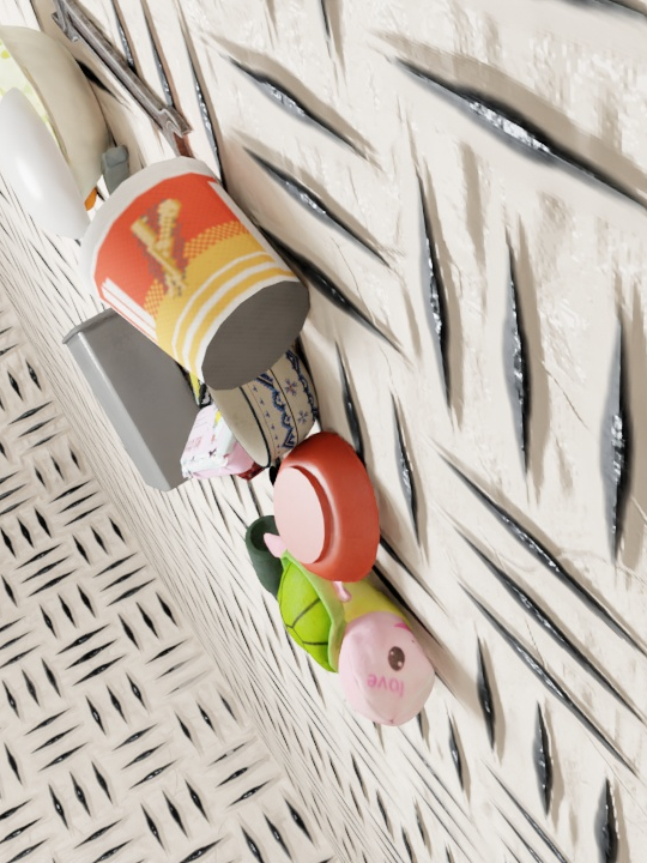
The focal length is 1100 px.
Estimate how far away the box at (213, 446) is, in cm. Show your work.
Endpoints: (212, 403), (212, 477)
Real size ≈ 7.0 cm
Apparent size = 477 - 403 = 74 px
Depth = focal length · real size / apparent size = 1100 · 7.0 / 74 = 104.1 cm
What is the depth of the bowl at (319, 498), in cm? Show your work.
Endpoints: (327, 431), (327, 580)
Real size ≈ 11.7 cm
Apparent size = 580 - 431 = 149 px
Depth = focal length · real size / apparent size = 1100 · 11.7 / 149 = 86.4 cm
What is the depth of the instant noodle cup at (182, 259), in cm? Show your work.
Endpoints: (120, 184), (270, 368)
Real size ≈ 16.4 cm
Apparent size = √((270 - 120)² + (368 - 184)²) = 237 px
Depth = focal length · real size / apparent size = 1100 · 16.4 / 237 = 76.1 cm
